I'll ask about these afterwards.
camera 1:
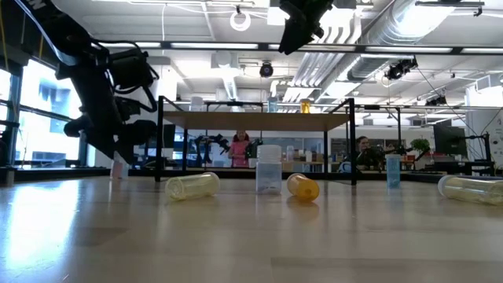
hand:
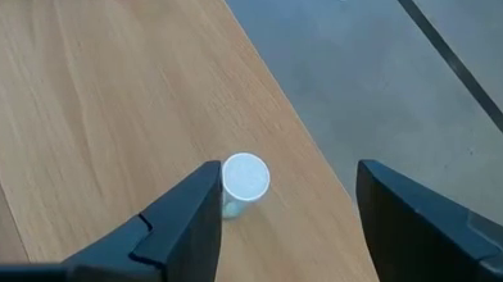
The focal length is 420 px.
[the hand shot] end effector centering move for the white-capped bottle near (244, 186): Left: 1.8 centimetres, then down: 6.4 centimetres
